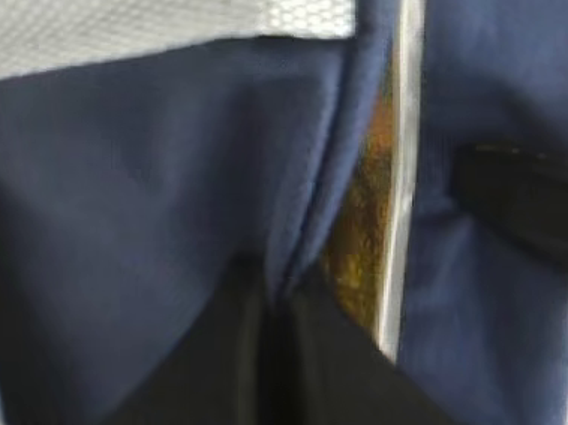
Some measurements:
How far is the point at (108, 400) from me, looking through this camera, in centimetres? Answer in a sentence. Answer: From where the picture was taken, the point at (108, 400) is about 13.1 centimetres away.
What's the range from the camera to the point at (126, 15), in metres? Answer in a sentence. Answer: From the viewpoint of this photo, the point at (126, 15) is 0.098 metres away.
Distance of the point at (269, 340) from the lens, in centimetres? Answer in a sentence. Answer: In this image, the depth of the point at (269, 340) is roughly 10.2 centimetres.
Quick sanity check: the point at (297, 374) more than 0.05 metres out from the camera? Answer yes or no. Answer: yes
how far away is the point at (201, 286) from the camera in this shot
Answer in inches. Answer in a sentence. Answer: The point at (201, 286) lies at roughly 4.7 inches from the camera.
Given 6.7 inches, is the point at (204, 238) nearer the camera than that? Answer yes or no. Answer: yes
